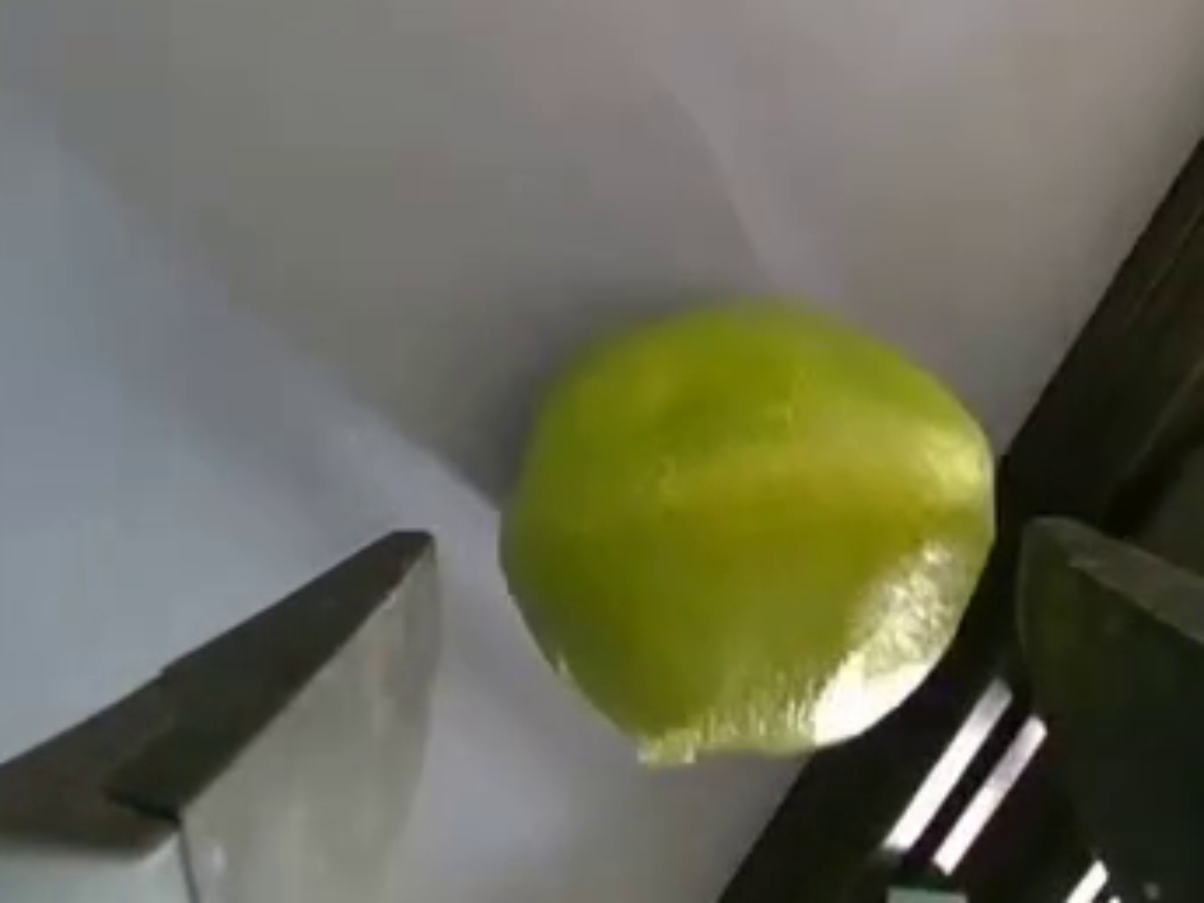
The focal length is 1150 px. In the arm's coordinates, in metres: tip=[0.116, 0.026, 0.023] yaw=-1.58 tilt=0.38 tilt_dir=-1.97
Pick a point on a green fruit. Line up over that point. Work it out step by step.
Green fruit: pixel (747, 516)
Where the gripper would land: (714, 576)
Error right in the picture ≈ 0.004 m
Error up in the picture ≈ 0.005 m
Picture right, in the arm's axes = (cos(yaw), sin(yaw)) = (cos(-1.58), sin(-1.58)) = (-0.009, -1.000)
Picture up, in the arm's axes = (-sin(yaw), cos(yaw)) = (1.000, -0.009)
Move = error right × picture right + error up × picture up = 0.004 × (-0.009, -1.000) + 0.005 × (1.000, -0.009) = (0.005, -0.004) m
Target = tip + move = (0.116, 0.026) + (0.005, -0.004) = (0.121, 0.022) m
Distance to move = √(0.005² + (-0.004)²) = 0.006 m
Lined up before moving (within 0.02 m)? 0.006 < 0.02, so yes
